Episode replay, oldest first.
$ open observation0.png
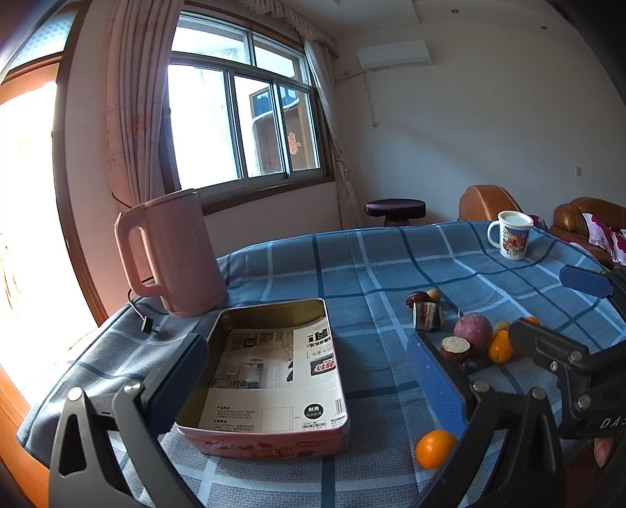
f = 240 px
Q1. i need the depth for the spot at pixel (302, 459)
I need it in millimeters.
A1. Maybe 157 mm.

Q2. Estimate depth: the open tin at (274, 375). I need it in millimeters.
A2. 258 mm, roughly.

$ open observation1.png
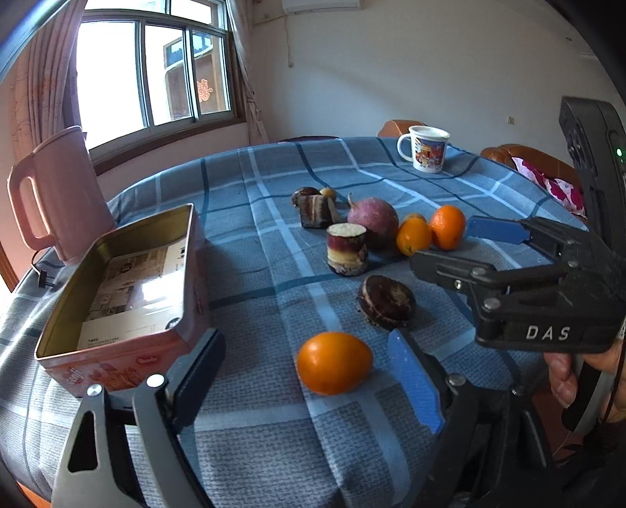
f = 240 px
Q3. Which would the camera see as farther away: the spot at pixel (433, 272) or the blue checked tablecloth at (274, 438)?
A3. That would be the spot at pixel (433, 272).

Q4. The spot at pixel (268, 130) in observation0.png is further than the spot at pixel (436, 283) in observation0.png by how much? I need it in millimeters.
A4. Approximately 1310 mm.

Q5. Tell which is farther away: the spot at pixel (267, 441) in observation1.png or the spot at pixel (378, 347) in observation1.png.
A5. The more distant is the spot at pixel (378, 347) in observation1.png.

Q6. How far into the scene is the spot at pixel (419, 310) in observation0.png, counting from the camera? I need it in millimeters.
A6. Looks like 281 mm.

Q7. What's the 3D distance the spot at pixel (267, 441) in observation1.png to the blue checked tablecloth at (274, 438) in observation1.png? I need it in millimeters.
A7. Roughly 4 mm in a straight line.

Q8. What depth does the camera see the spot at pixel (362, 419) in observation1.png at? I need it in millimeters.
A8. About 106 mm.

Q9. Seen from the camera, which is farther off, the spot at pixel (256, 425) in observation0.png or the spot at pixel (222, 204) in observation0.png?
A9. Looks like the spot at pixel (222, 204) in observation0.png.

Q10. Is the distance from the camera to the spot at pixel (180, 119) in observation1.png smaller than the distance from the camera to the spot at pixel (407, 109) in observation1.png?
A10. yep

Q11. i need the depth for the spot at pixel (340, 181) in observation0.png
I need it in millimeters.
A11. 2433 mm, roughly.

